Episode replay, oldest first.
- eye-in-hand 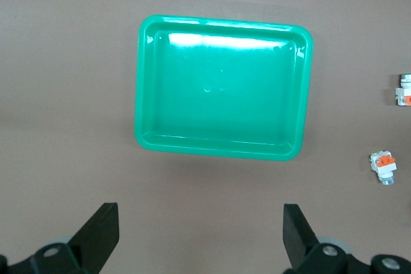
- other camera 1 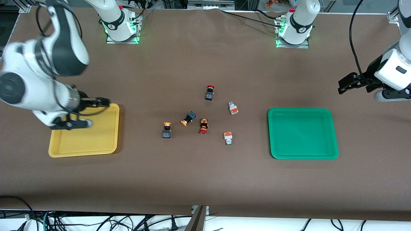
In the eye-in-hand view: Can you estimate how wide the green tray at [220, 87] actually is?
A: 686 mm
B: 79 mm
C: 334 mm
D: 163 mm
C
